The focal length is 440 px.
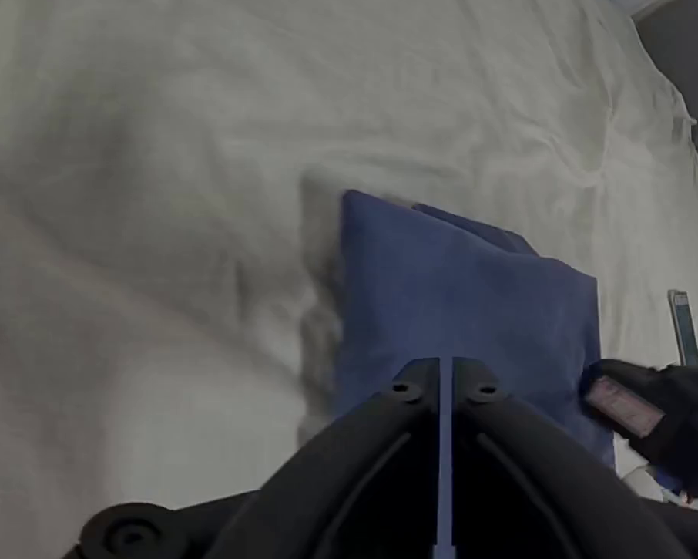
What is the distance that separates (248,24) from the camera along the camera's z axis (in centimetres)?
21.1

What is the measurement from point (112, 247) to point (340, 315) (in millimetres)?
106

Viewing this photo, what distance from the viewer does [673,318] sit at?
0.511 metres

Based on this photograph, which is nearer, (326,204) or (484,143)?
(326,204)

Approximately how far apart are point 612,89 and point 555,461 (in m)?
0.715

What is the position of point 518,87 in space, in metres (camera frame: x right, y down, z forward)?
(0.164, -0.186, 0.378)

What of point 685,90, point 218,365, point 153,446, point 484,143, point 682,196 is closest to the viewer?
point 153,446

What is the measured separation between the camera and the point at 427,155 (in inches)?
10.87

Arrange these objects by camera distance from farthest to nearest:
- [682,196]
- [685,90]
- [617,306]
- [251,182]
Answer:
[685,90], [682,196], [617,306], [251,182]

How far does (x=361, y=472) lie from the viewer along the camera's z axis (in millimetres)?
74

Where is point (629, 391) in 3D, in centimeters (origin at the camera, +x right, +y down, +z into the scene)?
(13.5, 6.4, 18.9)

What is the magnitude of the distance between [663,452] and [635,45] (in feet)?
3.741

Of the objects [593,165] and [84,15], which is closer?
[84,15]

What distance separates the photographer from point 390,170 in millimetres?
253

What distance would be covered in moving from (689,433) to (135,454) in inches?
9.19

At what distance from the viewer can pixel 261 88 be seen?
8.28 inches

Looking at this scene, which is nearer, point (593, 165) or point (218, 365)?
point (218, 365)

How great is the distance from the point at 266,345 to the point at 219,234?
0.166 ft

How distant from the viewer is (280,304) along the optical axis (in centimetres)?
19.6

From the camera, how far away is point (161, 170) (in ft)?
0.573

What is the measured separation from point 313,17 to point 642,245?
19.56 inches

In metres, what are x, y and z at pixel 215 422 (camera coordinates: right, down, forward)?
(-0.054, 0.058, 0.170)

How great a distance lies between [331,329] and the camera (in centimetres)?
21.0
